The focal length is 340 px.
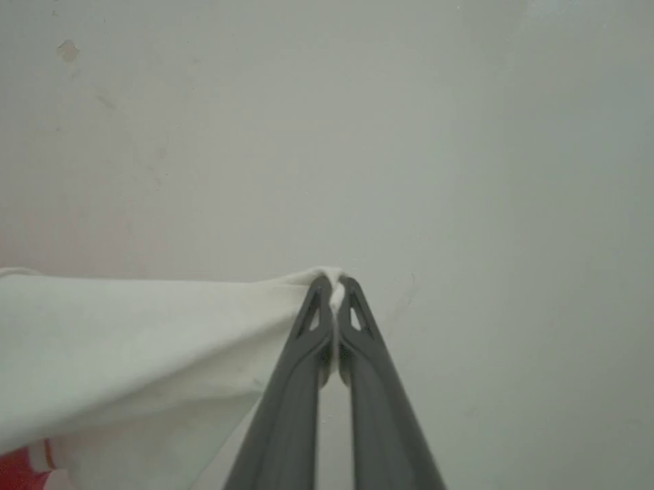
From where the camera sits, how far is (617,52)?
0.276 m

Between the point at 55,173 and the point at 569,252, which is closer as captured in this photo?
the point at 569,252

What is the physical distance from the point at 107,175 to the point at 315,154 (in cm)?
17.1

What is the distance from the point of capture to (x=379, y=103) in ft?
0.834

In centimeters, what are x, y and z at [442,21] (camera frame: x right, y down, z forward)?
(9.3, -17.9, 27.4)

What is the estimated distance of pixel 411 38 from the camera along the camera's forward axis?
0.881ft

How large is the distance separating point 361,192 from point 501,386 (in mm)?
208

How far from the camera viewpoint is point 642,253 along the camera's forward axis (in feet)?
0.815

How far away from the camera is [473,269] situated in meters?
0.264

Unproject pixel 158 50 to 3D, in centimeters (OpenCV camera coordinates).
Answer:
(-12.6, -14.6, 26.3)

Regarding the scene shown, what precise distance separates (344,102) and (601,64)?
228mm

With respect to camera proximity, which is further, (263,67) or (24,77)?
(24,77)

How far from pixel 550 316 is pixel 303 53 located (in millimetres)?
284

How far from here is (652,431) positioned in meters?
0.268

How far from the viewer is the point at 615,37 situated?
27.5 centimetres

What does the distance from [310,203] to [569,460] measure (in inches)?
13.04

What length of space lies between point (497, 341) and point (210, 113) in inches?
11.57

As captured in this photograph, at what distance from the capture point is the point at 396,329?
27.8 cm

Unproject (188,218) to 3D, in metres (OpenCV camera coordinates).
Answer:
(-0.113, -0.021, 0.279)

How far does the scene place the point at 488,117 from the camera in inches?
10.55
